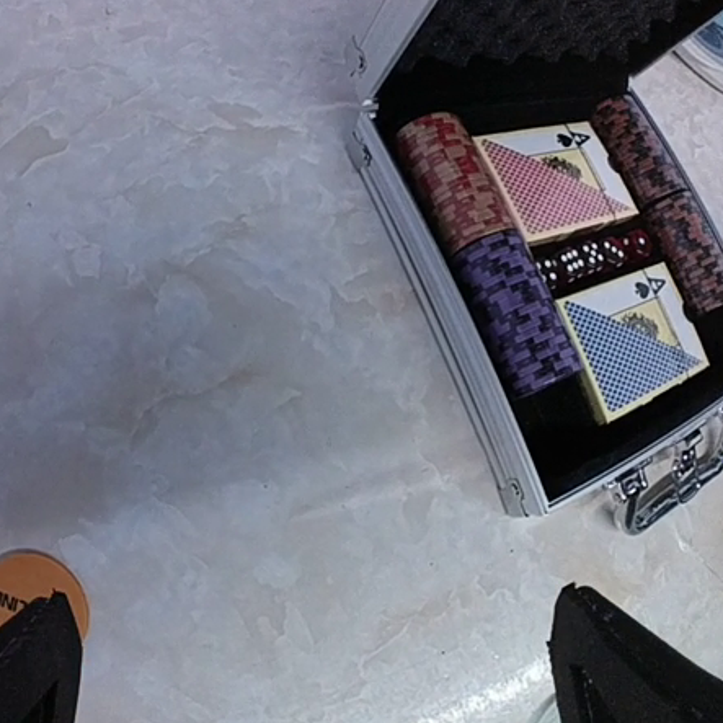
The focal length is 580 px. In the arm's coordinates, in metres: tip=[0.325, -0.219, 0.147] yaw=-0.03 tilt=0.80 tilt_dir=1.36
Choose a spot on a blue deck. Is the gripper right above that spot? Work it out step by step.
Blue deck: at (630, 346)
Going straight down, the gripper lands at: (251, 580)
Error right in the image ≈ 0.185 m
Error up in the image ≈ 0.099 m
Image right, in the arm's axes = (cos(yaw), sin(yaw)) = (cos(-0.03), sin(-0.03)) = (1.000, -0.030)
Image up, in the arm's axes = (-sin(yaw), cos(yaw)) = (0.030, 1.000)
Move = error right × image right + error up × image up = 0.185 × (1.000, -0.030) + 0.099 × (0.030, 1.000) = (0.188, 0.093) m
Target = tip + move = (0.325, -0.219) + (0.188, 0.093) = (0.513, -0.126) m
Distance to move = √(0.188² + 0.093²) = 0.210 m
Lined up (within 0.02 m)? 0.210 ≥ 0.02, so no
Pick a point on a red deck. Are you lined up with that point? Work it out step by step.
Red deck: at (549, 183)
Going straight down, the gripper lands at: (251, 580)
Error right in the image ≈ 0.151 m
Error up in the image ≈ 0.189 m
Image right, in the arm's axes = (cos(yaw), sin(yaw)) = (cos(-0.03), sin(-0.03)) = (1.000, -0.030)
Image up, in the arm's axes = (-sin(yaw), cos(yaw)) = (0.030, 1.000)
Move = error right × image right + error up × image up = 0.151 × (1.000, -0.030) + 0.189 × (0.030, 1.000) = (0.157, 0.184) m
Target = tip + move = (0.325, -0.219) + (0.157, 0.184) = (0.482, -0.035) m
Distance to move = √(0.157² + 0.184²) = 0.242 m
Lined up (within 0.02 m)? 0.242 ≥ 0.02, so no
